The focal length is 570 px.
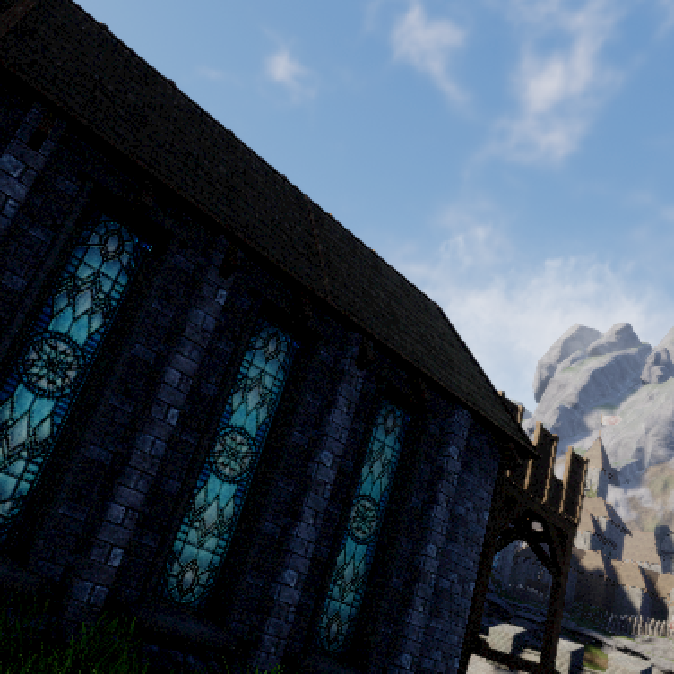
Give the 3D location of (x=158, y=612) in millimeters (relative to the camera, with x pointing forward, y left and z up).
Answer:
(7135, 2393, -3687)

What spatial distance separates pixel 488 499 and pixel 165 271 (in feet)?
28.4

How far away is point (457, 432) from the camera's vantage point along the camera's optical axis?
11700mm

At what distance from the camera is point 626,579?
7349 cm

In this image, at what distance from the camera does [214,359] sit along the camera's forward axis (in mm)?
8395

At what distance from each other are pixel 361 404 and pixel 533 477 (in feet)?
30.4

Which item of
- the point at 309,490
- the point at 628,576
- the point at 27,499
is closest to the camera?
the point at 27,499

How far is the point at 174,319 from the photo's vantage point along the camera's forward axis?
8.05 metres

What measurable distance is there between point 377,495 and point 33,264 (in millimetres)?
7048

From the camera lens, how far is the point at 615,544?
8229 cm

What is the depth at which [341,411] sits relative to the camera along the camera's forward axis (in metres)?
9.67

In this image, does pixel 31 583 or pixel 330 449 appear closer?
pixel 31 583

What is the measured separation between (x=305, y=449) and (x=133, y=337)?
3.43 metres

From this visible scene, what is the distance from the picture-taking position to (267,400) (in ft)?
30.3

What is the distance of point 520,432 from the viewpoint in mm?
13471

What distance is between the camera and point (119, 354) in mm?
7362

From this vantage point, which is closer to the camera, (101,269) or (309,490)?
(101,269)

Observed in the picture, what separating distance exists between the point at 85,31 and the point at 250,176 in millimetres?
3534

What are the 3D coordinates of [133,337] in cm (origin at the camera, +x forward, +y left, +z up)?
(745, 278, -3)

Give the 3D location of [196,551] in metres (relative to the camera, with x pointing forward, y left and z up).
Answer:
(7.95, 2.08, -3.14)

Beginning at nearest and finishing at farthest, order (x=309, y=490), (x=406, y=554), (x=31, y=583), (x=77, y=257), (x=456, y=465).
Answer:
1. (x=31, y=583)
2. (x=77, y=257)
3. (x=309, y=490)
4. (x=406, y=554)
5. (x=456, y=465)

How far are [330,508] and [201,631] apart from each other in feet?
9.65

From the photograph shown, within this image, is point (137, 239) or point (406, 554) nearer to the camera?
point (137, 239)
